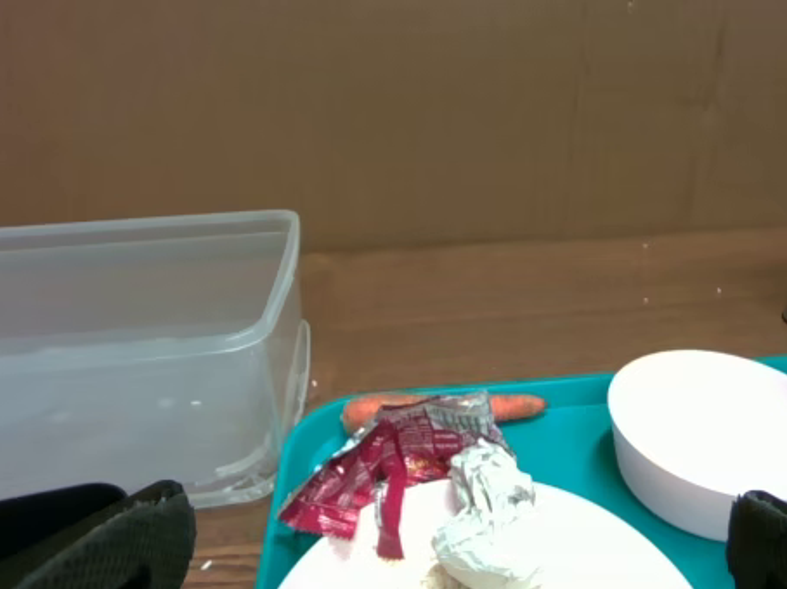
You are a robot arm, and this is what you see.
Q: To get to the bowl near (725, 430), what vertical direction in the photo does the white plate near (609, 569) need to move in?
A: up
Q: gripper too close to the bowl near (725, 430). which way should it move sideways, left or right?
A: left
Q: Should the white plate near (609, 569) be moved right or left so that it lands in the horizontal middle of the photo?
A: left
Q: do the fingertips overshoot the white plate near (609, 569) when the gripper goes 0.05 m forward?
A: no
